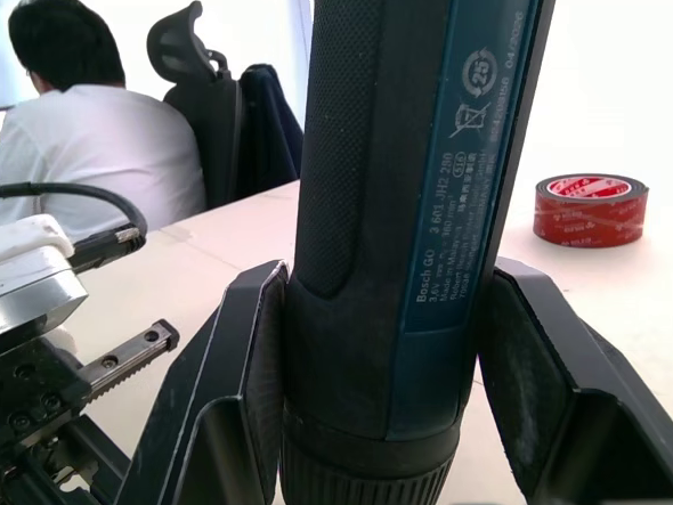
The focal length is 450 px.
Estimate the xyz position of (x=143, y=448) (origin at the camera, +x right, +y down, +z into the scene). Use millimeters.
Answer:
(-24, 25, 55)

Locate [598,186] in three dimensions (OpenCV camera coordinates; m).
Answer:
(0.264, -0.067, 0.449)

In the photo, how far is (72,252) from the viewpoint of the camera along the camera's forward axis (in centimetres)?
12.9

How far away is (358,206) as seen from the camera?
0.067 meters

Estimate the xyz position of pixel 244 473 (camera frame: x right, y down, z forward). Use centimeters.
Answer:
(-1.3, 3.2, 6.3)

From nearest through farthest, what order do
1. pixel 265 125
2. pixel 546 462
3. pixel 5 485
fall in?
pixel 546 462 → pixel 5 485 → pixel 265 125

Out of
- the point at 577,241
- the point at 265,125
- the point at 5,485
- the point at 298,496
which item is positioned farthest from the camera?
the point at 265,125

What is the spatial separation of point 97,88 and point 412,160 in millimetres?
1069

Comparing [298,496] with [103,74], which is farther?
[103,74]

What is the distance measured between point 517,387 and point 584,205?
394 millimetres

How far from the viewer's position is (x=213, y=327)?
0.070 meters

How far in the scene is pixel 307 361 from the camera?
8.0cm

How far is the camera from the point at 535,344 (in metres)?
0.064

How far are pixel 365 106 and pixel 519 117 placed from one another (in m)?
0.023

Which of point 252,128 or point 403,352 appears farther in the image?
point 252,128

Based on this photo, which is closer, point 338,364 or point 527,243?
point 338,364

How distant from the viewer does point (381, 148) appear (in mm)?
64

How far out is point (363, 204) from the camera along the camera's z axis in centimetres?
6.7

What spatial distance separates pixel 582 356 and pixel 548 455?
1.5cm

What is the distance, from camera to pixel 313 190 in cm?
7.3

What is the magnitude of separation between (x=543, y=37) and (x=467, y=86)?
0.047 feet

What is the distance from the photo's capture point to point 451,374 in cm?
7.8

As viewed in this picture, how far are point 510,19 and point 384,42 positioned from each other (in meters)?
0.017
